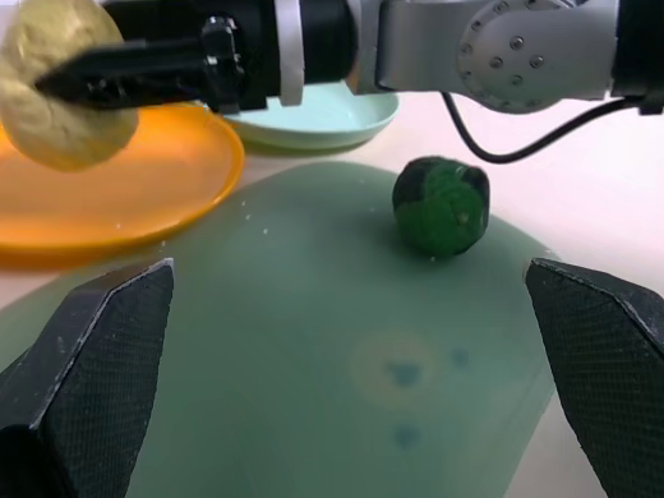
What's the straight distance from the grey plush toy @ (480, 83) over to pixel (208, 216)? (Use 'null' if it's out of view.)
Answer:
null
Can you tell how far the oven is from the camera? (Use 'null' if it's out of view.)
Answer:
null
depth of the green black-striped toy
(Use 'null' if it's out of view.)
Answer:
26.9 centimeters
